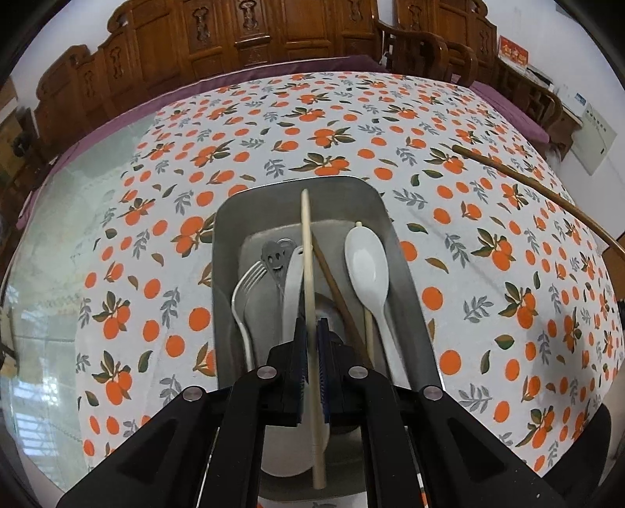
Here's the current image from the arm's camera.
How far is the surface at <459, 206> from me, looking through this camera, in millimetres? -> 232
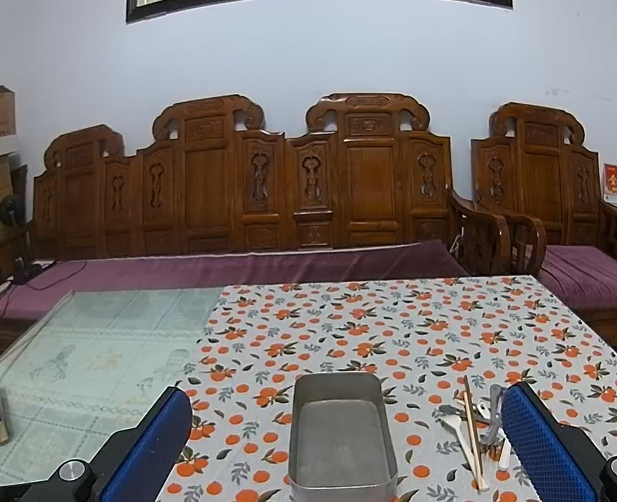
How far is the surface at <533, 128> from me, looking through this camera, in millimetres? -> 1481
